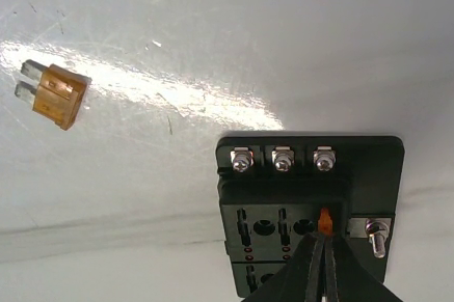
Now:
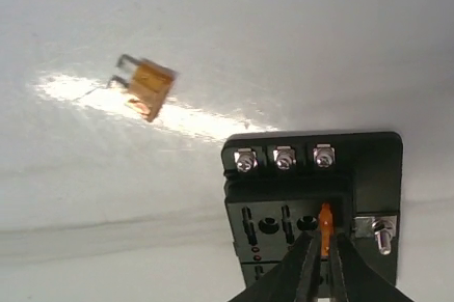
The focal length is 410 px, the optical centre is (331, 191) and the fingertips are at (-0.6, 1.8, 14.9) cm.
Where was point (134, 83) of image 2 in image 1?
[41, 90]
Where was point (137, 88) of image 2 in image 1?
[46, 95]
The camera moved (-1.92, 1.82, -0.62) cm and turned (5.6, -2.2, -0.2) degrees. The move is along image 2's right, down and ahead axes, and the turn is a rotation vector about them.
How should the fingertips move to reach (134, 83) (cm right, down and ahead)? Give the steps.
Same point in image 1: (41, 90)
Lens distortion: small
With the camera's turn undone = (41, 90) rotated by (-5.6, 2.2, 0.2) degrees = (69, 133)
Disparity in x = 69 - 134 = -65 px
Pixels from centre = 69 - 331 = -262 px
Depth = (focal length · move right - pixels from centre · move ahead) / disparity = (410 · (-1.92) - (-262) · (-0.62)) / (-65) = (-787.2 - 162.44) / (-65) = -949.64 / (-65) = 14.6 cm
Right of the camera = (x - centre x) · depth / focal length = (134 - 331) · 14.6 / 410 = -7.0 cm
Down from the camera = (y - centre y) · depth / focal length = (83 - 191) · 14.6 / 410 = -3.8 cm
Offset = (right, down, depth) - fingertips = (-7.0, -3.8, 14.6) - (-0.6, 1.8, 14.9) = (-6.4, -5.6, -0.3) cm
If I closed now, would that point be between the fingertips? no
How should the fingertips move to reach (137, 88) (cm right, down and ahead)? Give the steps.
Same point in image 1: (46, 95)
Lens distortion: small
With the camera's turn undone = (46, 95) rotated by (-5.6, 2.2, 0.2) degrees = (74, 137)
Disparity in x = 74 - 137 = -63 px
Pixels from centre = 74 - 331 = -257 px
Depth = (focal length · move right - pixels from centre · move ahead) / disparity = (410 · (-1.92) - (-257) · (-0.62)) / (-63) = (-787.2 - 159.34) / (-63) = -946.54 / (-63) = 15.0 cm
Right of the camera = (x - centre x) · depth / focal length = (137 - 331) · 15.0 / 410 = -7.1 cm
Down from the camera = (y - centre y) · depth / focal length = (88 - 191) · 15.0 / 410 = -3.8 cm
Offset = (right, down, depth) - fingertips = (-7.1, -3.8, 15.0) - (-0.6, 1.8, 14.9) = (-6.5, -5.6, 0.1) cm
If I closed now, would that point be between the fingertips? no
